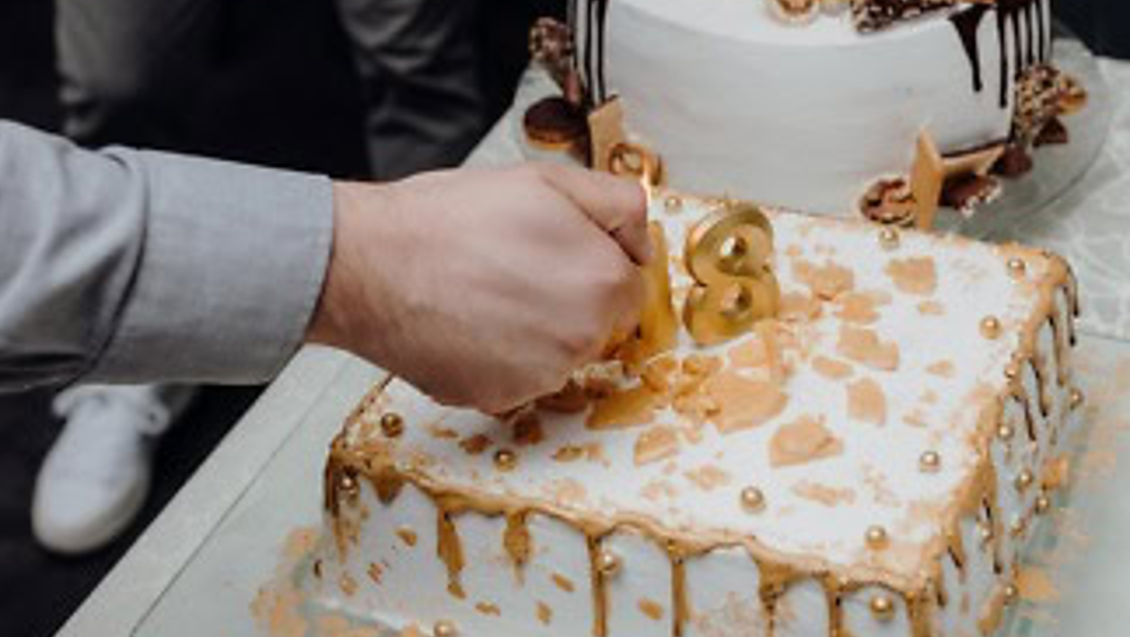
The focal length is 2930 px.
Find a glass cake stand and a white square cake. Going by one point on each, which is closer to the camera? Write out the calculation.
Glass cake stand: pixel (991, 215), depth ≈ 171.1 cm
White square cake: pixel (746, 495), depth ≈ 136.2 cm
Depths: 136.2 < 171.1
Answer: white square cake
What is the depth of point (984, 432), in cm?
140.3
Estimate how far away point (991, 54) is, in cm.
164.2
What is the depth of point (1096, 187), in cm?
177.4
